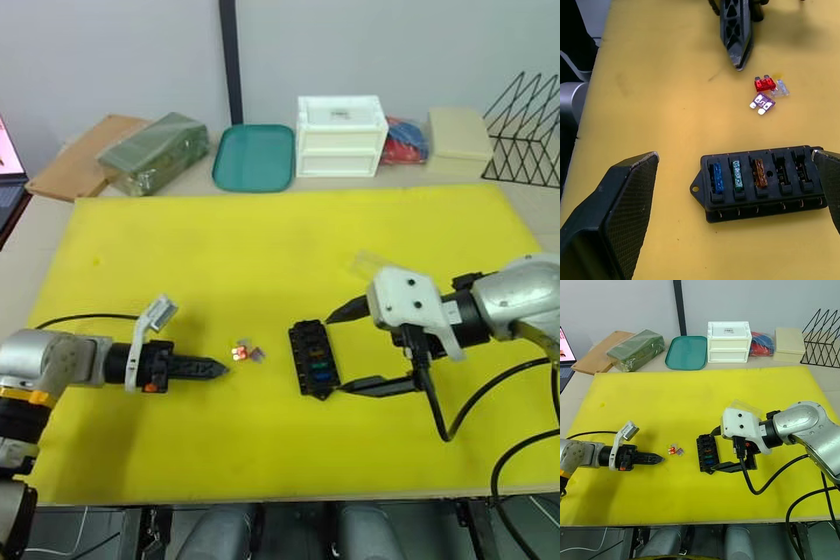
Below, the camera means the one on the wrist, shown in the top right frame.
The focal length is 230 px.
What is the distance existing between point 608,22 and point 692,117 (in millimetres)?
153

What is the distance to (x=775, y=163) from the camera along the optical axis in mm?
159

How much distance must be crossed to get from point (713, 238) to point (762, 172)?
6.1 cm

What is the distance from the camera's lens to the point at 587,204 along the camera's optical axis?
6.4 cm

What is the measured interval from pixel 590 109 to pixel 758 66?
16.7 centimetres

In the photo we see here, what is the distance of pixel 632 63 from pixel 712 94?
88 mm

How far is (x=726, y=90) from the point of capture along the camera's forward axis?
8.61 inches

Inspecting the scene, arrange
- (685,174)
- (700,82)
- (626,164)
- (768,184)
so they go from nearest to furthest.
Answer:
(626,164), (768,184), (685,174), (700,82)

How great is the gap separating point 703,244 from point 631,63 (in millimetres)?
181

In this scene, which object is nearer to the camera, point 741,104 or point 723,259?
point 723,259

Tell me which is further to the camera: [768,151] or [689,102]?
[689,102]

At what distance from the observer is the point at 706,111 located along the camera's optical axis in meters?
0.210

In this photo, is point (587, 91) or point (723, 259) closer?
point (723, 259)

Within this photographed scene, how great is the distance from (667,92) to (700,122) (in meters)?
0.044

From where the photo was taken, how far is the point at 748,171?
6.20 inches

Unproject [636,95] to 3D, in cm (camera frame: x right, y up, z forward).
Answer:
(-5.9, 4.2, 21.6)

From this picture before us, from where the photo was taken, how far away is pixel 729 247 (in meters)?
0.163

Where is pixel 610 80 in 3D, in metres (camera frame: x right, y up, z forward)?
(-0.086, 0.057, 0.223)

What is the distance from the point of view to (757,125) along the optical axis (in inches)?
8.04

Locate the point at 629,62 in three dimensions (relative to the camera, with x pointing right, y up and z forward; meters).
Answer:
(-0.071, 0.077, 0.232)

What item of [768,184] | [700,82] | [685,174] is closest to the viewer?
[768,184]

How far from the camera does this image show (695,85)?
221mm

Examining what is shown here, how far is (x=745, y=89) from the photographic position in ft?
0.720
